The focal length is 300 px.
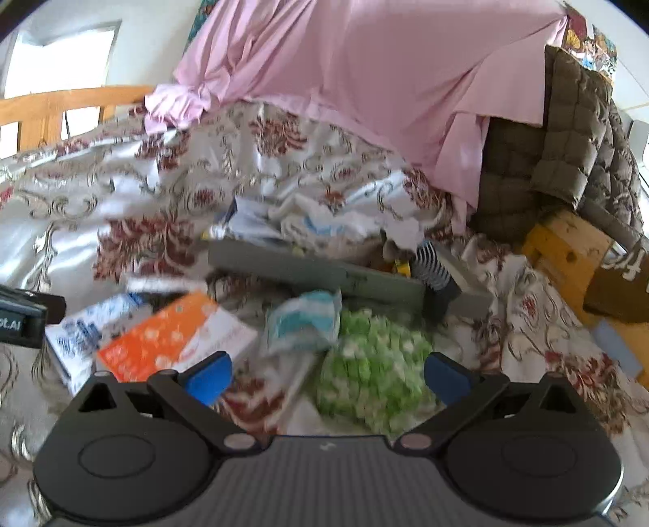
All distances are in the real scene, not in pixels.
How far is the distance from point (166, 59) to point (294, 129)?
2.910ft

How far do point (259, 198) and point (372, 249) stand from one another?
0.919 ft

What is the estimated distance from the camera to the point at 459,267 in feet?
1.542

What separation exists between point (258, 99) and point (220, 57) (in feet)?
1.355

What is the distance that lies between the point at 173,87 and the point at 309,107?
441mm

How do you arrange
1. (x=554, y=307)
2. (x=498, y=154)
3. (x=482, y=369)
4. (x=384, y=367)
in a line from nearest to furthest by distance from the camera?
1. (x=384, y=367)
2. (x=482, y=369)
3. (x=554, y=307)
4. (x=498, y=154)

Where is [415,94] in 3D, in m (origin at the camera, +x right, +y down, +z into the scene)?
(0.296, -0.641, 0.856)

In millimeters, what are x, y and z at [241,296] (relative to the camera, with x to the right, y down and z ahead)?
(-104, 17, 348)

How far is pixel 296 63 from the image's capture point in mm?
830

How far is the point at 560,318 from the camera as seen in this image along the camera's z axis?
1.259 feet

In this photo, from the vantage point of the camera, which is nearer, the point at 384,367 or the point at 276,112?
the point at 384,367

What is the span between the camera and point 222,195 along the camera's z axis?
497mm

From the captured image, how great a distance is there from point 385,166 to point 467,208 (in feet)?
0.822

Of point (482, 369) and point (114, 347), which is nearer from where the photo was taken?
point (114, 347)

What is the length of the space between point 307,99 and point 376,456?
88.1cm

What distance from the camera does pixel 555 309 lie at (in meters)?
0.398

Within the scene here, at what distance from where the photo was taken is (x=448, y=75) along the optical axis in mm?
806

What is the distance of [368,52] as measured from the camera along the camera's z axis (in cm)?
80.3

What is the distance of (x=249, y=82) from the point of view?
834 mm

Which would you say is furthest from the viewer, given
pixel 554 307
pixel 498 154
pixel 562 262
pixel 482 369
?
pixel 498 154

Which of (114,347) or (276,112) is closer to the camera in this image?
(114,347)

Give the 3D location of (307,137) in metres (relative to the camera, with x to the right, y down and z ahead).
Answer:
(-0.051, -0.345, 0.662)

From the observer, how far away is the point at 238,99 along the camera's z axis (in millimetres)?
730
